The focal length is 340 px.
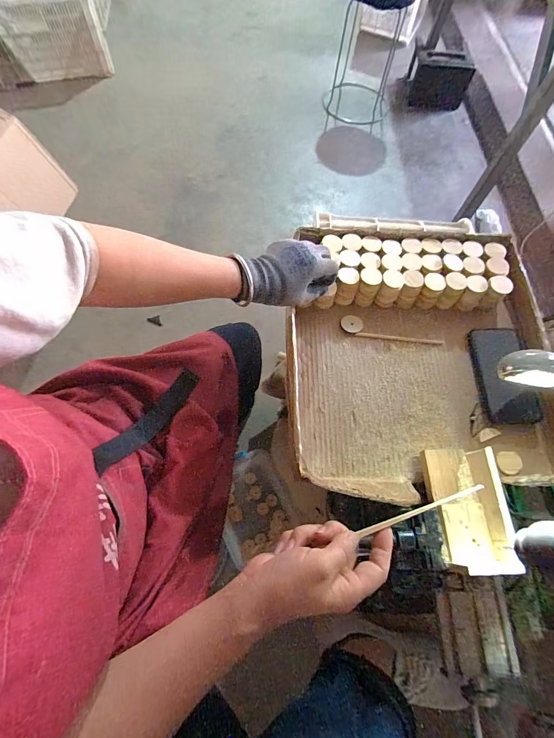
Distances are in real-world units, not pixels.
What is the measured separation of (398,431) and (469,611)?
9.54 inches

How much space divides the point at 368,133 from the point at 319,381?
72.64 inches

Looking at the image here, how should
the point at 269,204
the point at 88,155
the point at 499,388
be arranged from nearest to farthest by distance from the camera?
the point at 499,388, the point at 269,204, the point at 88,155

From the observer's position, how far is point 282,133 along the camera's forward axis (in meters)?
1.780

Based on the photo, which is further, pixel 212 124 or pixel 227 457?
pixel 212 124

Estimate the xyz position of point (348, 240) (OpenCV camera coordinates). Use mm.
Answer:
(123, -217, 592)

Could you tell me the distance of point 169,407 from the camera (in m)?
0.523

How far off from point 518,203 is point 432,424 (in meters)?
1.590

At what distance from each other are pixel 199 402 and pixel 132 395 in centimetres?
10.3

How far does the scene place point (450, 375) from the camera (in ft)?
1.797

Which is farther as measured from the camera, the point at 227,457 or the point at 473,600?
the point at 227,457

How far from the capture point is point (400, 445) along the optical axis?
0.500 meters

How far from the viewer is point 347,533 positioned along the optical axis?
33.8 centimetres

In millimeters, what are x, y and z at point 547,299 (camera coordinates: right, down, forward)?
(1056, -268, 1343)

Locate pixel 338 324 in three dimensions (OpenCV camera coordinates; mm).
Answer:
(103, -74, 577)

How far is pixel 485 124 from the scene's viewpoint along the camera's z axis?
1843 millimetres

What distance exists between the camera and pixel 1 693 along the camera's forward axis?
178 mm

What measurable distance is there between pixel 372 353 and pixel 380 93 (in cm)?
212.1

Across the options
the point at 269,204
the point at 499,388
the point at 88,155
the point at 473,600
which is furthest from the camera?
the point at 88,155

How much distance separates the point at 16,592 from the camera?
0.658 feet

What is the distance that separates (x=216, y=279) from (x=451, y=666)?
564 millimetres

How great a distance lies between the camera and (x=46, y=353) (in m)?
1.221
